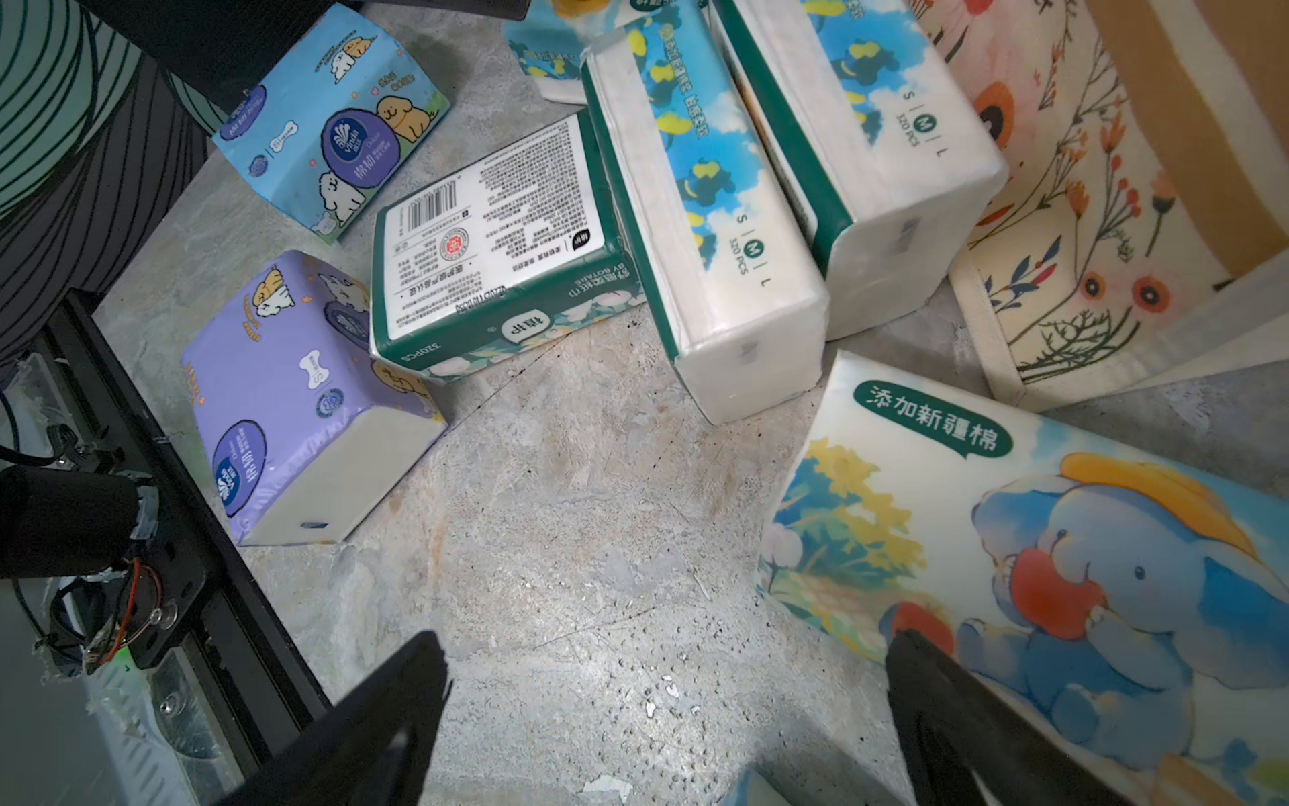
Q: the cartoon-printed pack located at [319, 132], width
Reply in plain English.
A: Side to side, the width of the cartoon-printed pack located at [319, 132] is about 12.9 cm.
Q: distance from camera to the cartoon-printed pack located at [319, 132]? Reply in plain English.
A: Along the camera's viewing axis, the cartoon-printed pack located at [319, 132] is 29.4 cm out.
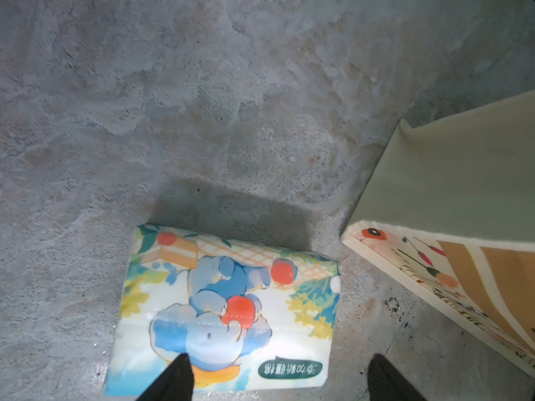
Q: distance from camera to the cartoon-printed pack located at [237, 303]? Reply in plain English.
A: Along the camera's viewing axis, the cartoon-printed pack located at [237, 303] is 15.3 cm out.
